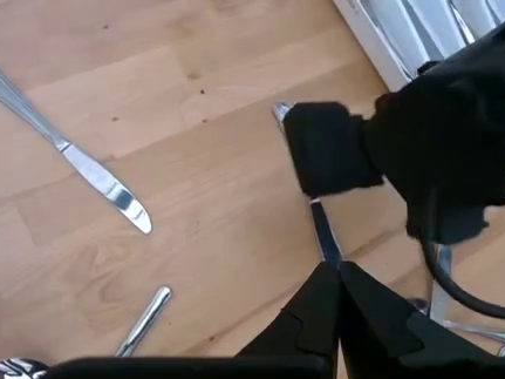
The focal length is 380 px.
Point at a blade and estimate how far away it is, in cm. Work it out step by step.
Pixel: (91, 170)
Edge pixels: (67, 147), (151, 225)
Size in the image = √((151 − 67)² + (225 − 147)²) = 115 px
Real size ≈ 10.6 cm
Distance from the camera = focal length × real size ÷ size in the image = 380 × 10.6 ÷ 115 = 35.0 cm
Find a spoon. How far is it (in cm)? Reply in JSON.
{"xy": [16, 373], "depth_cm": 30.1}
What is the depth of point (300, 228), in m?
0.385
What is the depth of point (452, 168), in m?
0.161
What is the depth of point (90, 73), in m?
0.369
